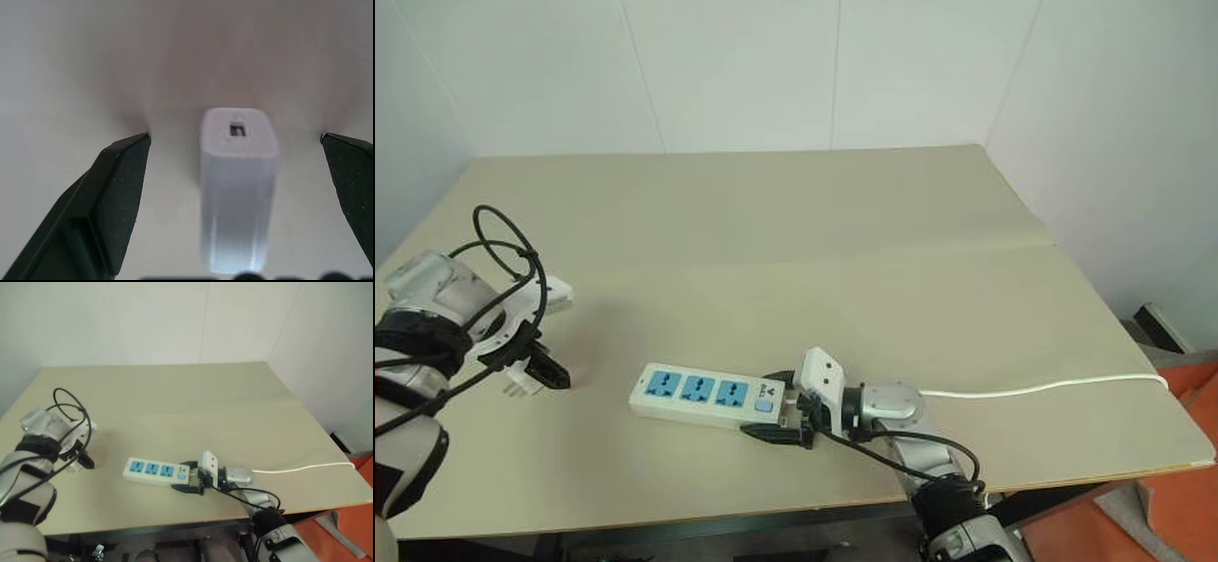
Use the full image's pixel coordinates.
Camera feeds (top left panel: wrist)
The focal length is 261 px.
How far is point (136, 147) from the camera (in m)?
0.09
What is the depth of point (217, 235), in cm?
8.5
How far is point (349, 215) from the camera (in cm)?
8.3
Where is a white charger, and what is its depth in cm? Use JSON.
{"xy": [238, 181], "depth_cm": 7.9}
